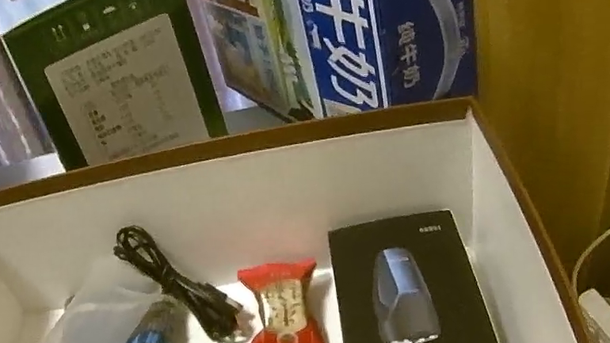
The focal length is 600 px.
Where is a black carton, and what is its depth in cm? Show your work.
Pixel: (418, 337)
Edge pixels: (343, 338), (488, 314)
Size in pixels = √((488 − 343)² + (338 − 314)²) = 147 px
Physical size ≈ 7.8 cm
Distance from the camera = focal length × physical size ÷ size in pixels = 600 × 7.8 ÷ 147 = 31.8 cm
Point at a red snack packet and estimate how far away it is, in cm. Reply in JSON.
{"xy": [291, 334], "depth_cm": 34.9}
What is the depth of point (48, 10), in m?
0.35
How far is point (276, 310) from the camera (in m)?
0.35
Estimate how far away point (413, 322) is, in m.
0.30
